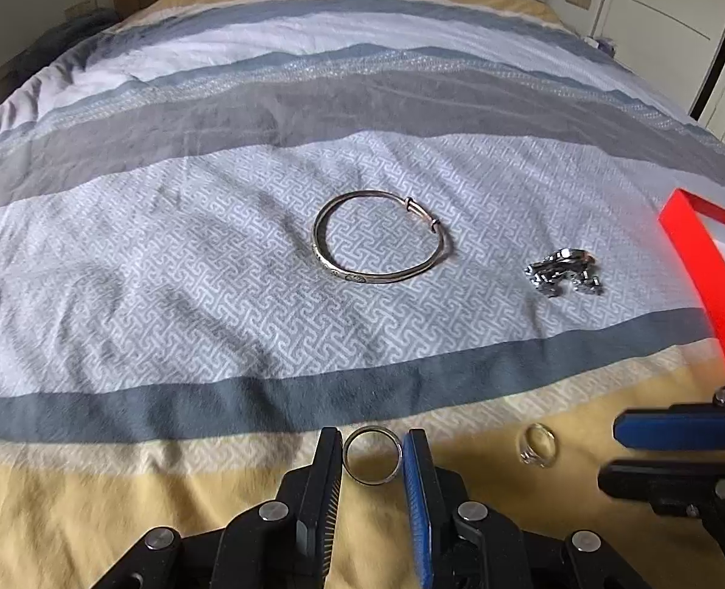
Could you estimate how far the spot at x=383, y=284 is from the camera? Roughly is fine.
17 centimeters

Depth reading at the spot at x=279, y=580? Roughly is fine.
6 centimeters

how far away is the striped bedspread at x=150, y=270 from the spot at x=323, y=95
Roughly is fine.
23 centimeters

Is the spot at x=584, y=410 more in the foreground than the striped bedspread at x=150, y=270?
Yes

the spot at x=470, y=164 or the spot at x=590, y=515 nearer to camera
The spot at x=590, y=515

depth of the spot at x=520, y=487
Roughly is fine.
12 centimeters

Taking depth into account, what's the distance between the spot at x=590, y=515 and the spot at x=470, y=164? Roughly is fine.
22 centimeters

